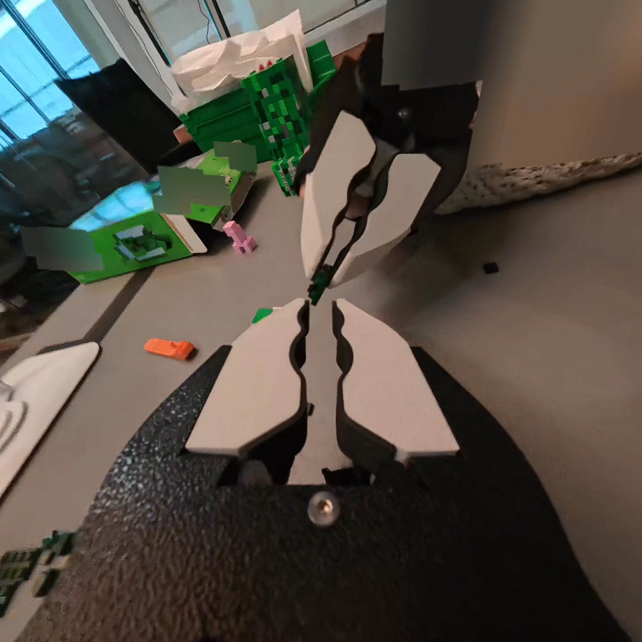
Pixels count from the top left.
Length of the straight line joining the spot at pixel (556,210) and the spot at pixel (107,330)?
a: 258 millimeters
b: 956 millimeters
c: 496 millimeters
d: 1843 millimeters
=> c
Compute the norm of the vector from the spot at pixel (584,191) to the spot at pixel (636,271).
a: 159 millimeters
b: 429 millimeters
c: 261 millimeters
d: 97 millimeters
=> d
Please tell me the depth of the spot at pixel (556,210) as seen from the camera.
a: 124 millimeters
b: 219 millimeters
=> b
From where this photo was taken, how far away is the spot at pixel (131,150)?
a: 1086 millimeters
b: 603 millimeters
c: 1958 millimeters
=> a
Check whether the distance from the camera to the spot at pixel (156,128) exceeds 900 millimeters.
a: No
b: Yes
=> b
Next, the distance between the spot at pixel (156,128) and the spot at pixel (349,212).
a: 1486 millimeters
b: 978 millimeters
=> a
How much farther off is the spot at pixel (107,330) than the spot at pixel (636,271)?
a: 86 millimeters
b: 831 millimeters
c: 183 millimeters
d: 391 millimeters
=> c
